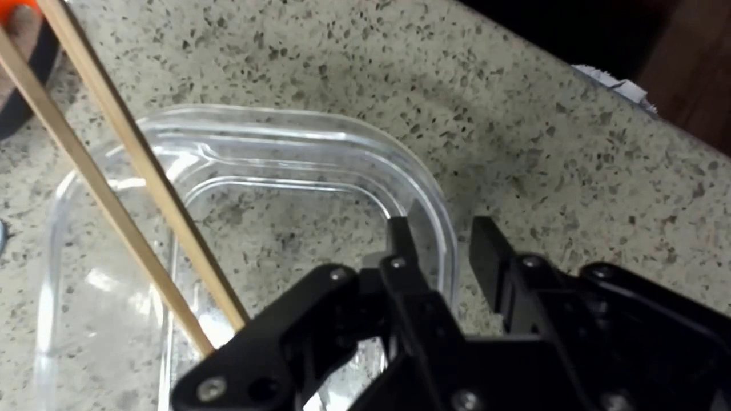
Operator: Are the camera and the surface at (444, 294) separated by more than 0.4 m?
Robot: No
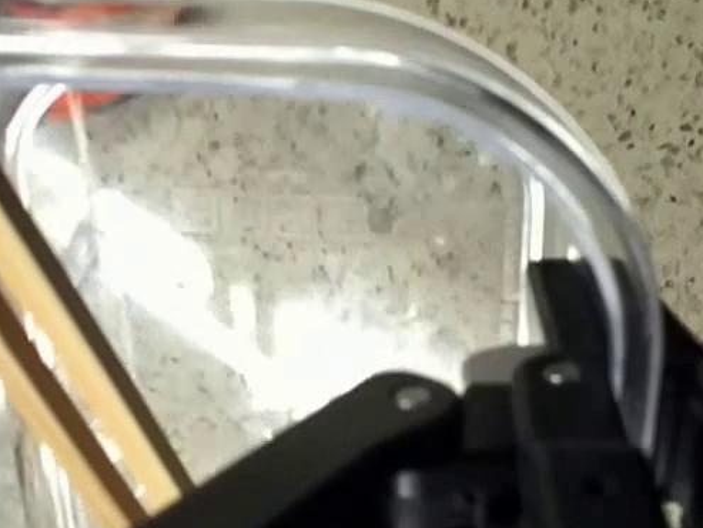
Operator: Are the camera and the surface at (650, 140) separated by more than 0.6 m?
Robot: No
